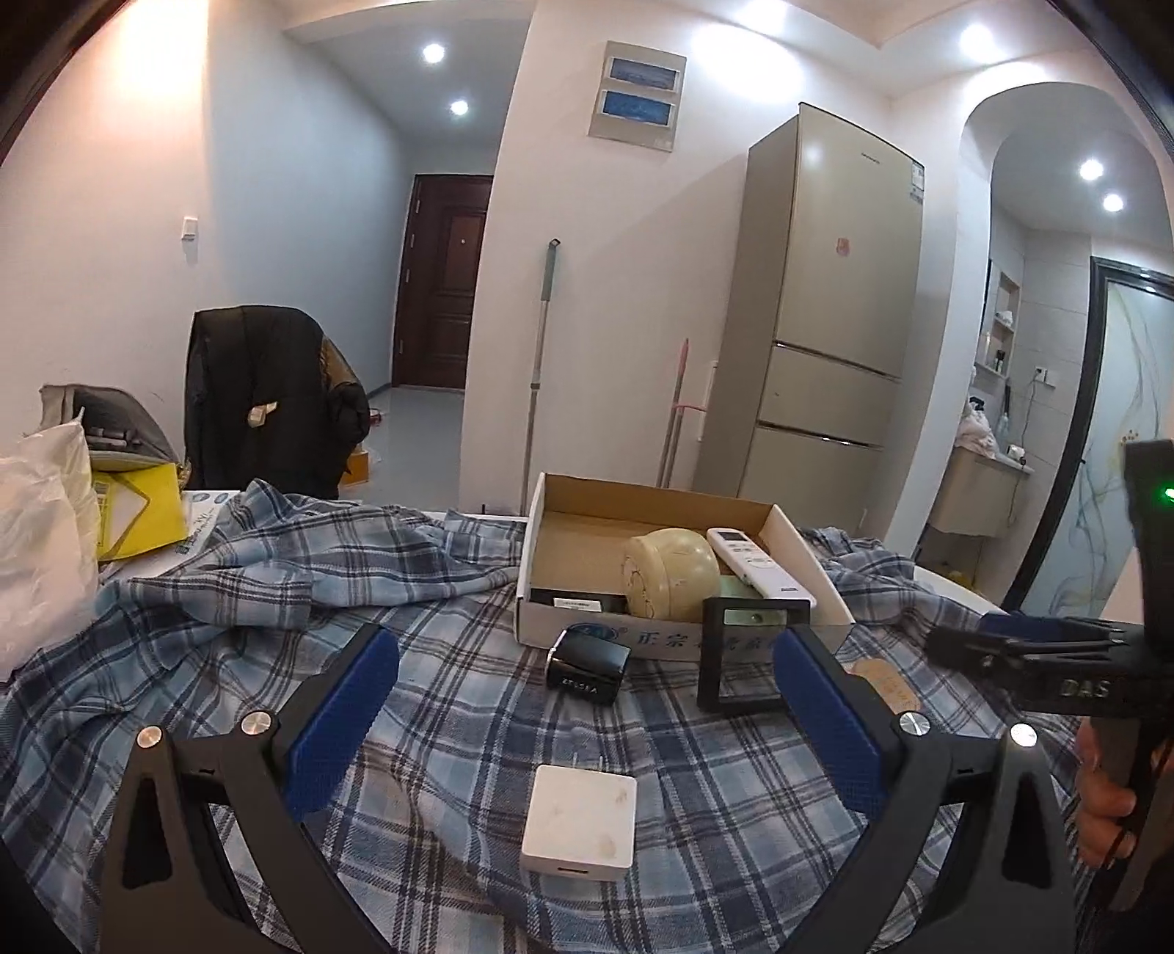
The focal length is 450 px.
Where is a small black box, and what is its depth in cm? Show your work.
Pixel: (588, 665)
Endpoints: (550, 650), (624, 677)
Span in pixels = √((624 - 550)² + (677 - 650)²) = 79 px
Real span ≈ 4.3 cm
Distance from the camera = focal length · real span / span in pixels = 450 · 4.3 / 79 = 24.5 cm
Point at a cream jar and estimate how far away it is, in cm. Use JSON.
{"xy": [672, 577], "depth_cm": 26.6}
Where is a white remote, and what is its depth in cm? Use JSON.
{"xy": [756, 566], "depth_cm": 35.2}
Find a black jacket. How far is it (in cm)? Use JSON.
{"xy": [265, 397], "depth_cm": 107.9}
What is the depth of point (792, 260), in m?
1.069
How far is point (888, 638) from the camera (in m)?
0.318
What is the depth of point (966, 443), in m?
1.394
